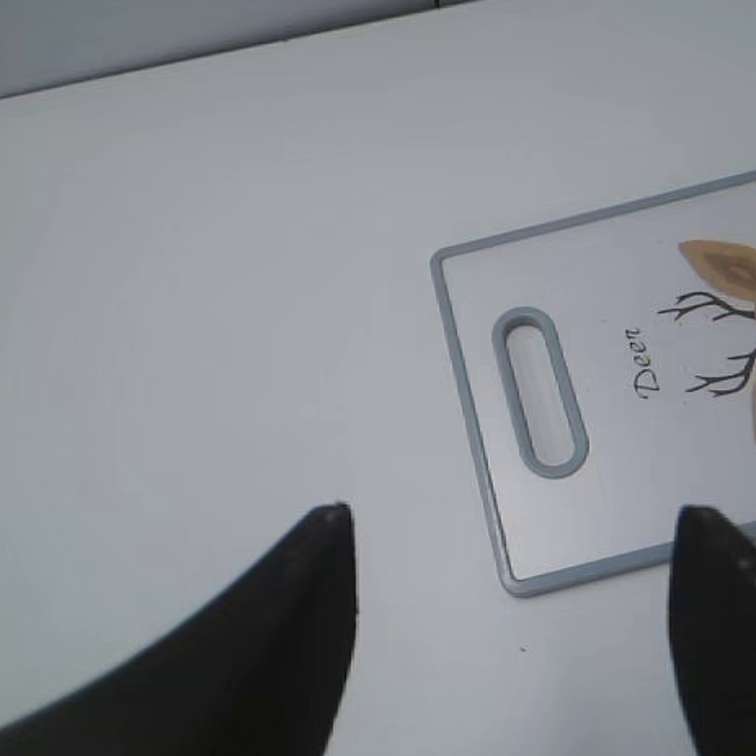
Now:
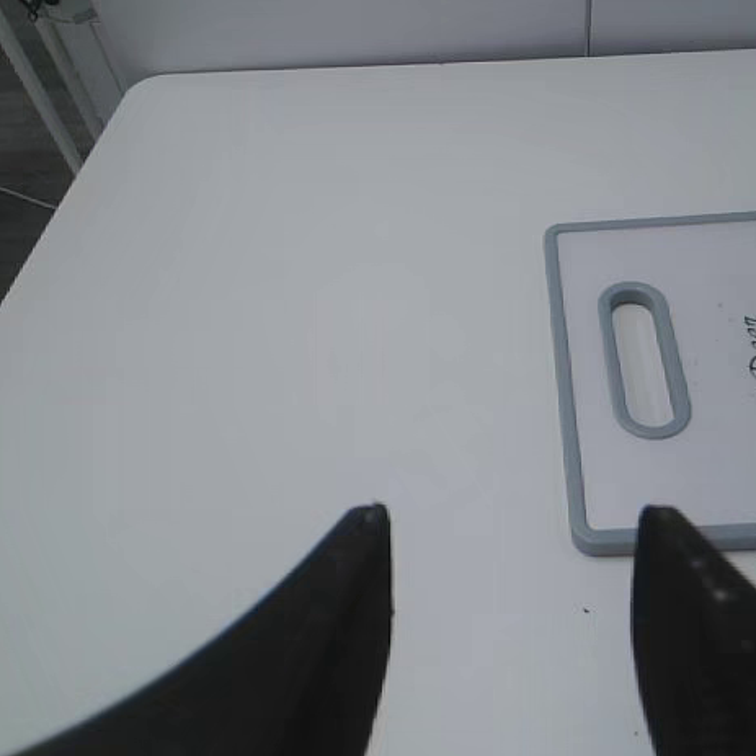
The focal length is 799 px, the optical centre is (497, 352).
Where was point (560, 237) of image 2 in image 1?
[446, 263]
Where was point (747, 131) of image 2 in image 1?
[609, 94]
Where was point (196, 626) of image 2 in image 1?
hidden
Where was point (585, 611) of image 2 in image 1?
[524, 651]
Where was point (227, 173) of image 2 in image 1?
[93, 231]
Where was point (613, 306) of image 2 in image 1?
[506, 333]
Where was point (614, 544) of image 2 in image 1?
[541, 588]
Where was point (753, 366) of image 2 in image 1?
[637, 384]
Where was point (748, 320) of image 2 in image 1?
[629, 334]
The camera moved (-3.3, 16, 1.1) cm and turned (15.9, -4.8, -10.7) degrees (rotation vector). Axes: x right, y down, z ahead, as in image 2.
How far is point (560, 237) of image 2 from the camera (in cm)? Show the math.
Match in image 1: (446, 263)
Lens distortion: small
With the camera's turn undone = (446, 263) rotated by (-15.9, 4.8, 10.7) degrees = (510, 483)
Disparity in y = 483 − 237 = 246 px
Pixels from centre = 483 − 352 = 131 px
Depth = (focal length × move down − pixels from centre × move ahead) ÷ disparity = (799 × 16 − 131 × 1.1) ÷ 246 = (12784 − 144.1) ÷ 246 = 12639.9 ÷ 246 = 51.4 cm
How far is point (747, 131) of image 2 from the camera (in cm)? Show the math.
Match in image 1: (609, 94)
Lens distortion: small
With the camera's turn undone = (609, 94) rotated by (-15.9, 4.8, 10.7) degrees = (696, 351)
Disparity in y = 351 − 131 = 220 px
Pixels from centre = 351 − 352 = -1 px
Depth = (focal length × move down − pixels from centre × move ahead) ÷ disparity = (799 × 16 − (-1) × 1.1) ÷ 220 = (12784 − (-1.1)) ÷ 220 = 12785.1 ÷ 220 = 58.1 cm
